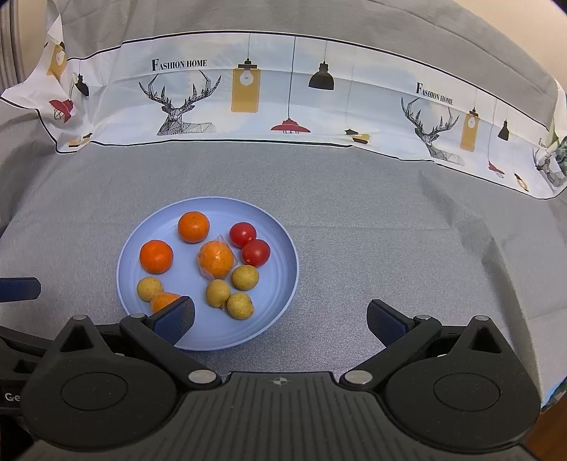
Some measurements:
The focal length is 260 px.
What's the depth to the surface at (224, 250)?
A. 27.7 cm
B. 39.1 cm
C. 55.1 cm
A.
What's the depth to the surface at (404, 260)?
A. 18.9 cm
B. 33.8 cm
B.
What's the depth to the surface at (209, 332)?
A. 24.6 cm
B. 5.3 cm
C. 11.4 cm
A.
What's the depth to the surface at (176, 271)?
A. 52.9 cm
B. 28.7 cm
B.
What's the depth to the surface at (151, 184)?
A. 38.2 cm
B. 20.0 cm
A.
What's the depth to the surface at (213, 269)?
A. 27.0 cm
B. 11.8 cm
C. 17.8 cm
A.
